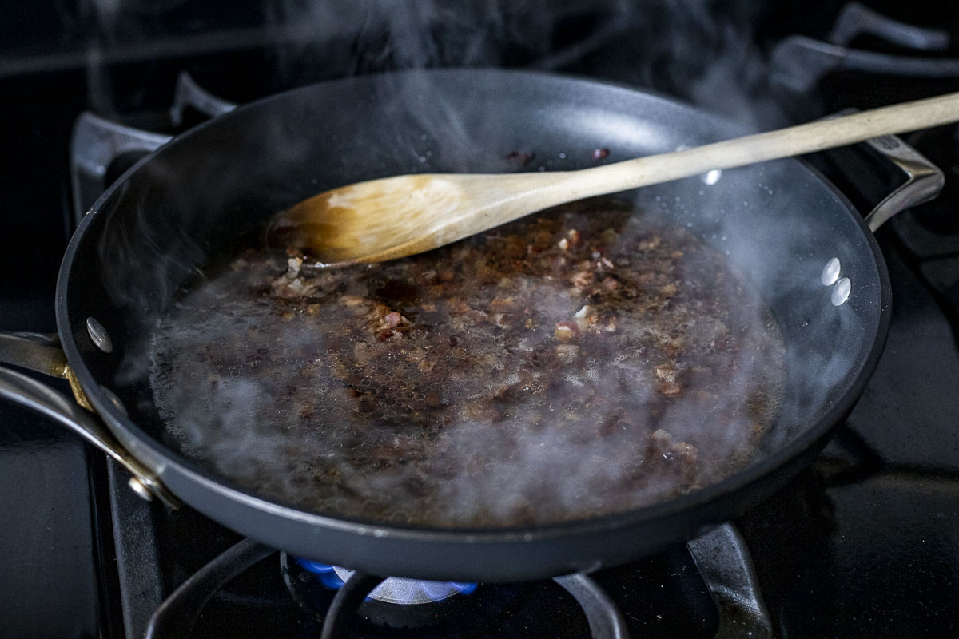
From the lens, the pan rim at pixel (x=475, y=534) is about 38 centimetres away.
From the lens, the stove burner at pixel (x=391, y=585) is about 47 centimetres away.
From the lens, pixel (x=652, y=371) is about 52 centimetres away.
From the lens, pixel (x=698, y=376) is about 52 centimetres away.
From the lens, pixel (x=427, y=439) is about 49 centimetres away.
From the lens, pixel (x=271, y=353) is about 53 centimetres away.
